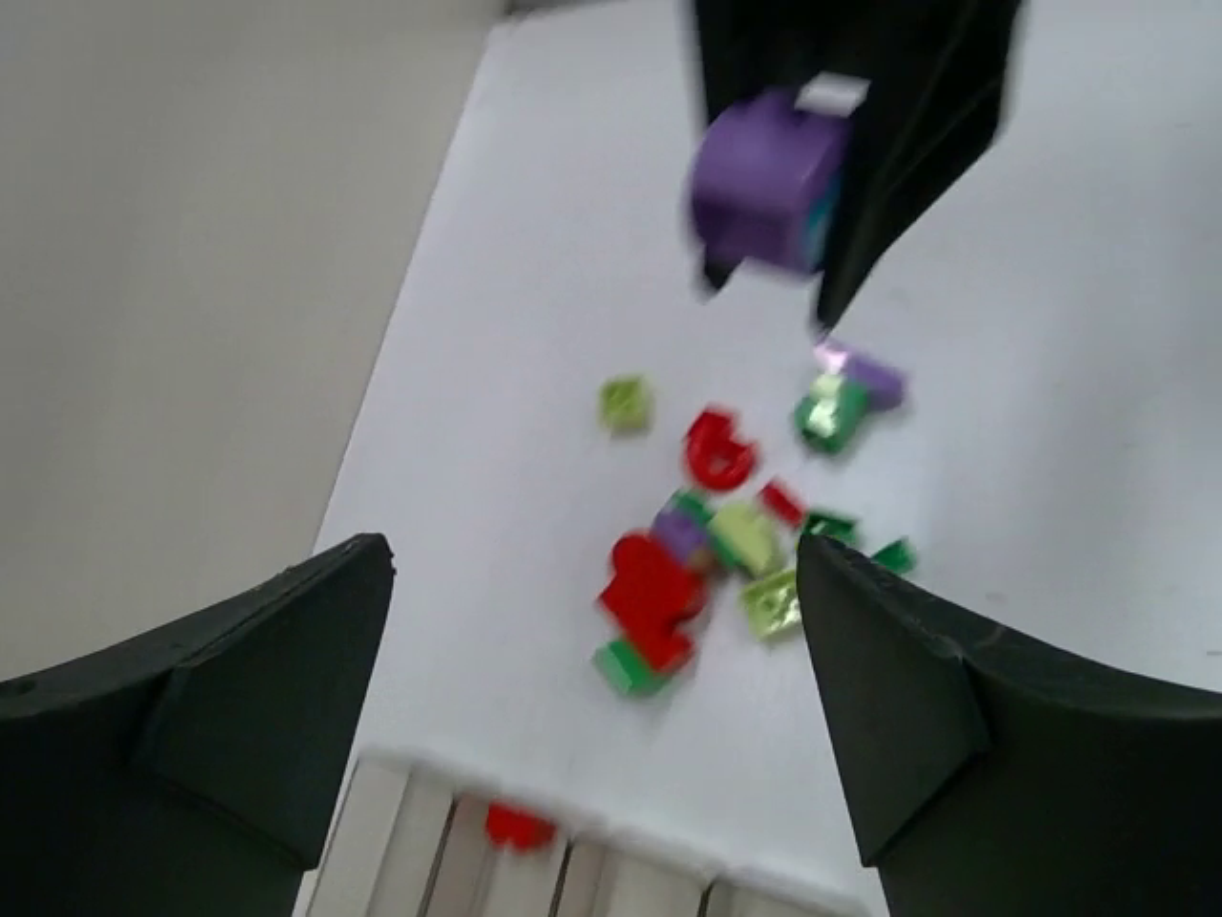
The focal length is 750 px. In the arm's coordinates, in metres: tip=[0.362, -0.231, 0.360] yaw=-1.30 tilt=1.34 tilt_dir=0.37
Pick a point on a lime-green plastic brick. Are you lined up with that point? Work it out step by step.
Lime-green plastic brick: pixel (625, 400)
Spot straight below the gripper: (824, 720)
Gap right in the picture: about -0.113 m
Gap up in the picture: about 0.225 m
Picture right, in the arm's axes = (cos(yaw), sin(yaw)) = (cos(-1.30), sin(-1.30)) = (0.267, -0.964)
Picture up, in the arm's axes = (-sin(yaw), cos(yaw)) = (0.964, 0.267)
Move = gap right * picture right + gap up * picture up = -0.113 * (0.267, -0.964) + 0.225 * (0.964, 0.267) = (0.187, 0.169) m
Goal = tip + move = (0.362, -0.231) + (0.187, 0.169) = (0.549, -0.062) m
Length of the move = sqrt(0.187^2 + 0.169^2) = 0.252 m
Lined up (within 0.02 m)? 0.252 >= 0.02, so no
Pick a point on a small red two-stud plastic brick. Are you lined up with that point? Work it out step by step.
Small red two-stud plastic brick: pixel (516, 830)
Spot straight below the gripper: (824, 720)
Gap right in the picture: about -0.185 m
Gap up in the picture: about -0.060 m
Picture right, in the arm's axes = (cos(yaw), sin(yaw)) = (cos(-1.30), sin(-1.30)) = (0.267, -0.964)
Picture up, in the arm's axes = (-sin(yaw), cos(yaw)) = (0.964, 0.267)
Move = gap right * picture right + gap up * picture up = -0.185 * (0.267, -0.964) + (-0.060) * (0.964, 0.267) = (-0.107, 0.162) m
Goal = tip + move = (0.362, -0.231) + (-0.107, 0.162) = (0.255, -0.069) m
Length of the move = sqrt((-0.107)^2 + 0.162^2) = 0.194 m
Lined up (within 0.02 m)? 0.194 >= 0.02, so no
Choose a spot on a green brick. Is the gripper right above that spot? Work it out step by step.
Green brick: pixel (617, 660)
Spot straight below the gripper: (824, 720)
Gap right in the picture: about -0.113 m
Gap up in the picture: about 0.035 m
Picture right, in the arm's axes = (cos(yaw), sin(yaw)) = (cos(-1.30), sin(-1.30)) = (0.267, -0.964)
Picture up, in the arm's axes = (-sin(yaw), cos(yaw)) = (0.964, 0.267)
Move = gap right * picture right + gap up * picture up = -0.113 * (0.267, -0.964) + 0.035 * (0.964, 0.267) = (0.004, 0.118) m
Goal = tip + move = (0.362, -0.231) + (0.004, 0.118) = (0.366, -0.113) m
Length of the move = sqrt(0.004^2 + 0.118^2) = 0.118 m
Lined up (within 0.02 m)? 0.118 >= 0.02, so no
